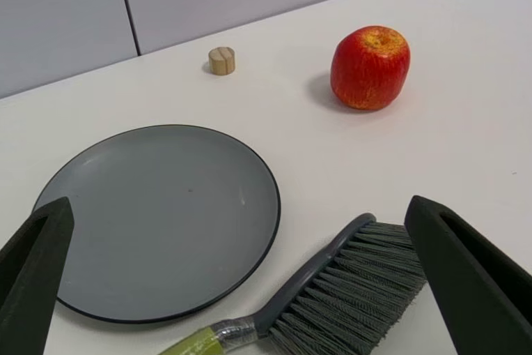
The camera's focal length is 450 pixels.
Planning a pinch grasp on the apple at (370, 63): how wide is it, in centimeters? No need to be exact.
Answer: 7 cm
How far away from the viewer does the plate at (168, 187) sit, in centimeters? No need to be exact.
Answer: 43 cm
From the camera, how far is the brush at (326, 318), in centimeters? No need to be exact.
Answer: 30 cm
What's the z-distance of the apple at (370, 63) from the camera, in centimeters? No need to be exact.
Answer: 44 cm
